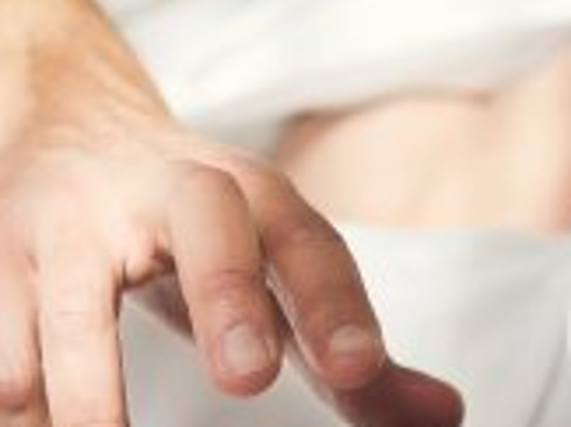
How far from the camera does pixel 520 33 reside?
5.34 feet

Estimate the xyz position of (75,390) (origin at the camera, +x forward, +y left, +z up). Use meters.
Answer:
(0.74, 0.06, -0.05)

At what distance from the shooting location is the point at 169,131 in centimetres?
96

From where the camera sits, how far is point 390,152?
63.8 inches

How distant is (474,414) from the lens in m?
1.04

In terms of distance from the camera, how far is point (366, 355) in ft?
2.28

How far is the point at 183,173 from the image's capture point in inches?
30.0

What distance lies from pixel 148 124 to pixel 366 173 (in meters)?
0.65

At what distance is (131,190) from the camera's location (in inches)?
31.4

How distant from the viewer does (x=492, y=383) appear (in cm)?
104

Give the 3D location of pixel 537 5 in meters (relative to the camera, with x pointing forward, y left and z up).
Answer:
(1.63, -0.16, 0.13)

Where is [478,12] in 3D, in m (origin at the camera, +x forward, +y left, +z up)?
(1.63, -0.12, 0.12)

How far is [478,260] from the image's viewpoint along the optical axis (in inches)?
43.2

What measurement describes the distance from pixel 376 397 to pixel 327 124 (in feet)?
3.10
